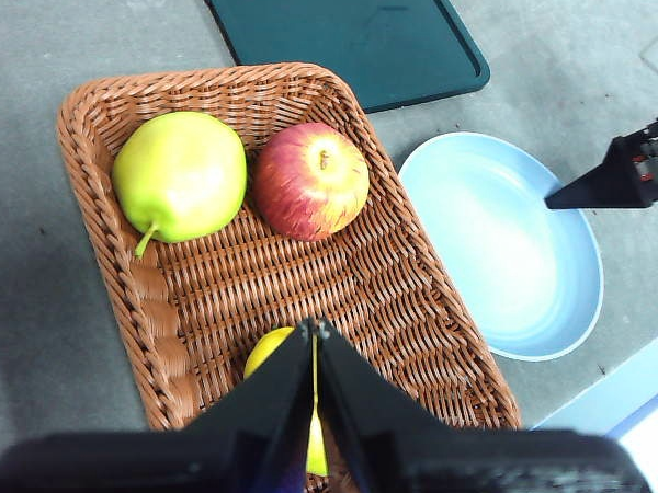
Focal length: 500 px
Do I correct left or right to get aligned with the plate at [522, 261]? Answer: right
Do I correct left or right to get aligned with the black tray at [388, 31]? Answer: right
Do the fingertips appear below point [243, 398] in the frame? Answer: no
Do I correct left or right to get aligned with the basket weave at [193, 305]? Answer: left
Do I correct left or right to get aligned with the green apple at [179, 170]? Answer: left
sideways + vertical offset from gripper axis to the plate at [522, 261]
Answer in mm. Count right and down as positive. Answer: 182, 104
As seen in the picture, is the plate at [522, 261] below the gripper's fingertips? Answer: no
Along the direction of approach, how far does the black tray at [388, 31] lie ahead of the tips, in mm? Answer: 420
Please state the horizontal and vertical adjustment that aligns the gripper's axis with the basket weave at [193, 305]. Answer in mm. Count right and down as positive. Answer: -75, 76
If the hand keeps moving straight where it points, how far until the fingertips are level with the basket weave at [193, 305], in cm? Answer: 15.6
